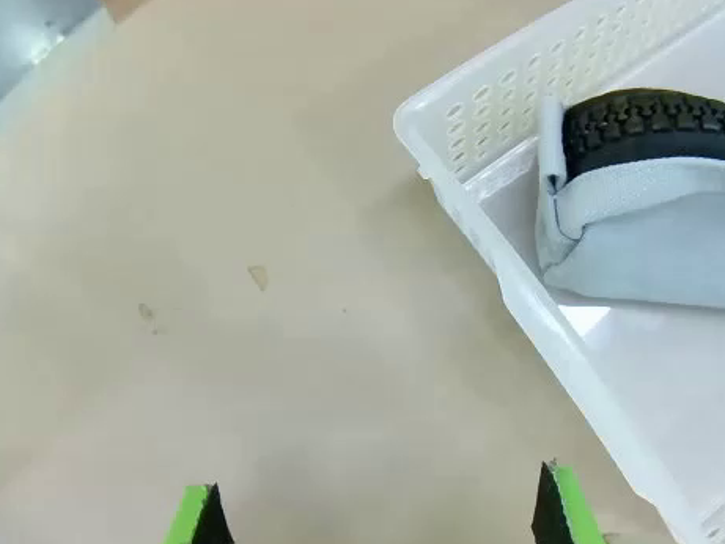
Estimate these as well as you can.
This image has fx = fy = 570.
<question>please estimate depth for the spot at (724, 367)
I need it in cm. A rough figure will do. Leave out the unit.</question>
<answer>23</answer>
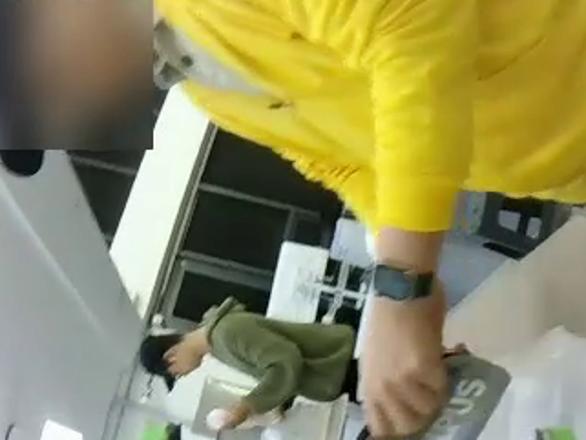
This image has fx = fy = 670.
<question>please estimate depth for the spot at (172, 37)
I need it in cm. A rough figure will do. Leave out the unit.</question>
<answer>83</answer>
